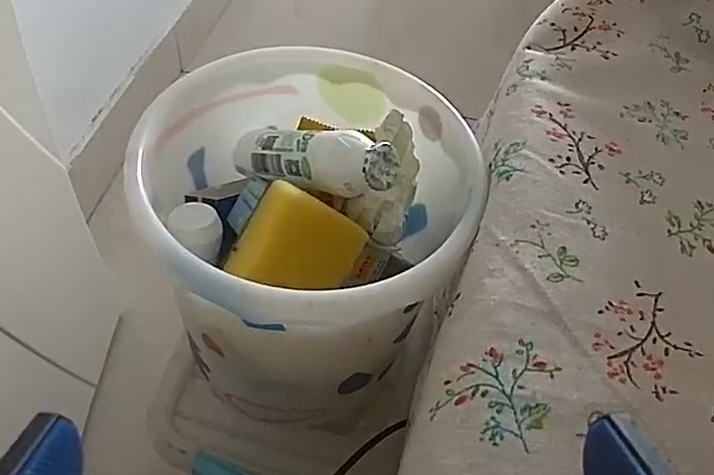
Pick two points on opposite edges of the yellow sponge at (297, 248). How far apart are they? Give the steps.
Physical span: about 6.1 cm
Endpoints: (249, 221), (346, 277)
Span in pixels = sqrt((346 - 249)^2 + (277 - 221)^2) = 112 px
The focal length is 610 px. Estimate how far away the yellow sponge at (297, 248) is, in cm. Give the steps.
Distance from the camera = focal length * physical span / span in pixels = 610 * 6.1 / 112 = 33.2 cm
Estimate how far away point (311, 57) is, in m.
0.366
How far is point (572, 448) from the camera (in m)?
0.208
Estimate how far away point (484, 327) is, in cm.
23.9
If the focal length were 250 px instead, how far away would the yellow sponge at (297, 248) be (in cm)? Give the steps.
Distance from the camera = focal length * physical span / span in pixels = 250 * 6.1 / 112 = 13.6 cm
